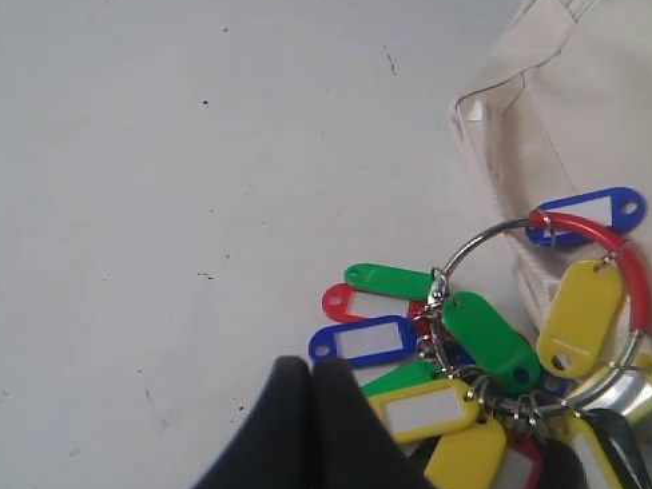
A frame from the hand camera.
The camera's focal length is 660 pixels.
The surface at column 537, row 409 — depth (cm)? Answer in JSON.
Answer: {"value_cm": 24.2}
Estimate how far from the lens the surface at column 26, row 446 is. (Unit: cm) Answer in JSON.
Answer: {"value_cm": 25.9}
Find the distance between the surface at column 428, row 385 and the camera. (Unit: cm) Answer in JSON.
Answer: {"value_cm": 24.6}
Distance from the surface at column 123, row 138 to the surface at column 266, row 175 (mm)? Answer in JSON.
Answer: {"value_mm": 101}
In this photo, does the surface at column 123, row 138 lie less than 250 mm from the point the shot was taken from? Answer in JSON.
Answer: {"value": false}
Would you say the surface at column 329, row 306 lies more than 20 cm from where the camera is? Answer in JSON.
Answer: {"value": true}
